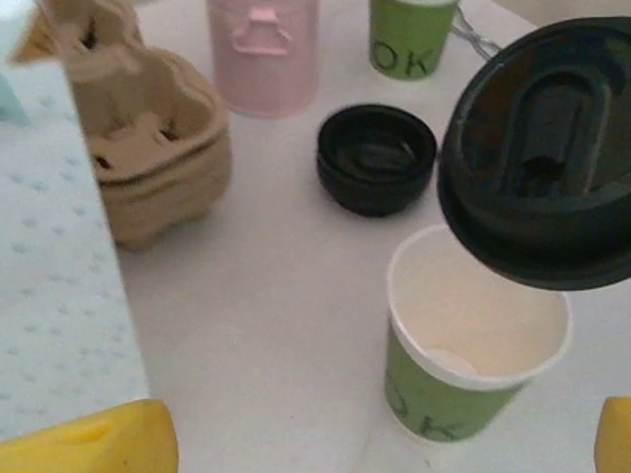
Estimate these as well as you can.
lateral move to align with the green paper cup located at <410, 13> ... Right: 24 millimeters
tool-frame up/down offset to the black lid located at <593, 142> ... Up: 16 millimeters
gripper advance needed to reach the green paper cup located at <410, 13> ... 447 millimeters
